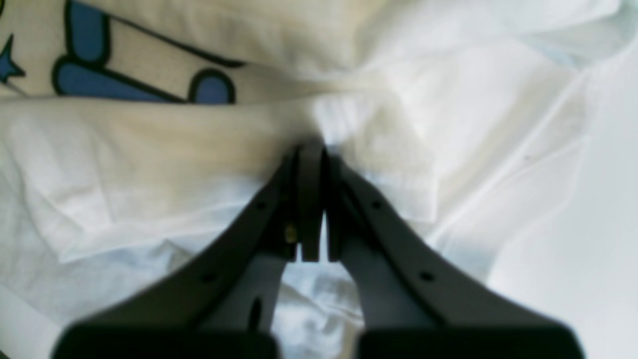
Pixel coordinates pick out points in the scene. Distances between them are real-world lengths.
The segment joining the spot at pixel x=599, y=124 and the spot at pixel x=309, y=196 has a length of 12.8 centimeters.
The segment joining the spot at pixel x=547, y=300 and the spot at pixel x=117, y=75 has a length of 23.2 centimeters.
The segment joining the spot at pixel x=58, y=24 and the spot at pixel x=628, y=81 has a length of 23.0 centimeters.
